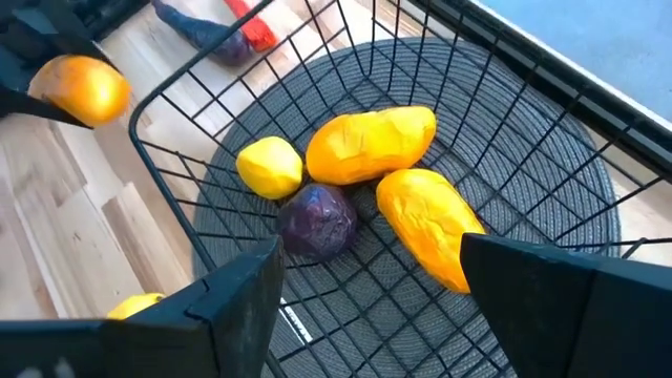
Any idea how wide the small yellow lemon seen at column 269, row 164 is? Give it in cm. I'd estimate 5.4 cm.
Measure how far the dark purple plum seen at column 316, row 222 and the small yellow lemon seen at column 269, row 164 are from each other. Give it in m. Just about 0.073 m.
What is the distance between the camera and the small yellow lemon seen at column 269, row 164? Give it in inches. Roughly 11.7 in from the viewpoint.
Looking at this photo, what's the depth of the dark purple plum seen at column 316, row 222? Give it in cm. 26.2 cm.
